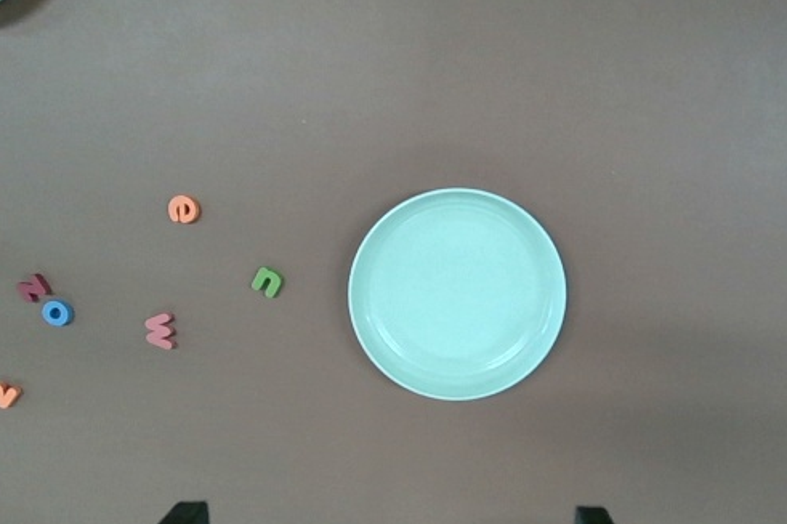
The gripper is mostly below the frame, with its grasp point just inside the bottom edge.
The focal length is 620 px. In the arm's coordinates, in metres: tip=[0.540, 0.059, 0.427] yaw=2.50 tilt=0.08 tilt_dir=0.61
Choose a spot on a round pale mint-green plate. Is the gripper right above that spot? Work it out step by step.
Round pale mint-green plate: at (457, 279)
Spot straight below the gripper: (434, 269)
Error right in the image ≈ 0.022 m
Error up in the image ≈ -0.010 m
Image right, in the arm's axes = (cos(yaw), sin(yaw)) = (cos(2.50), sin(2.50)) = (-0.801, 0.598)
Image up, in the arm's axes = (-sin(yaw), cos(yaw)) = (-0.598, -0.801)
Move = error right × image right + error up × image up = 0.022 × (-0.801, 0.598) + (-0.010) × (-0.598, -0.801) = (-0.012, 0.021) m
New position = tip + move = (0.540, 0.059) + (-0.012, 0.021) = (0.528, 0.080) m
Length of the move = √((-0.012)² + 0.021²) = 0.024 m
Lined up (within 0.02 m)? 0.024 ≥ 0.02, so no
